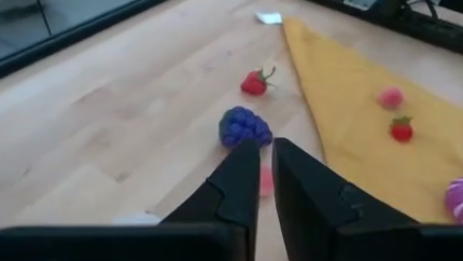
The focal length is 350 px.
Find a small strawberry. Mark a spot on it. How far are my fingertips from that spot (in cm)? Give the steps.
Where the fingertips would meet: at (267, 155), depth ≈ 11.0 cm
Small strawberry: at (255, 84), depth ≈ 47.3 cm
Ahead = object depth − fingertip depth = 47.3 − 11.0 = 36.3 cm
Right of the fingertips ≈ 1.8 cm
Down from the fingertips ≈ -3.2 cm
Straight-line distance = √(ahead² + right² + down²) = √(36.3² + 1.8² + (-3.2)²) = 36.5 cm
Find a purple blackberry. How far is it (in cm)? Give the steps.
Location: (243, 125)
Edge pixels: (218, 128), (267, 125)
Span in pixels = √((267 − 218)² + (128 − 125)²) = 49 px
Real span ≈ 5.6 cm
Distance from the camera = focal length × real span ÷ span in pixels = 350 × 5.6 ÷ 49 = 40.0 cm
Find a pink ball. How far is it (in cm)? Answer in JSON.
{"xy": [391, 98], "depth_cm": 46.6}
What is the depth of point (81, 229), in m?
0.035
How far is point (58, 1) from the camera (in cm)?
227.3
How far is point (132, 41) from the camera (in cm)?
56.1
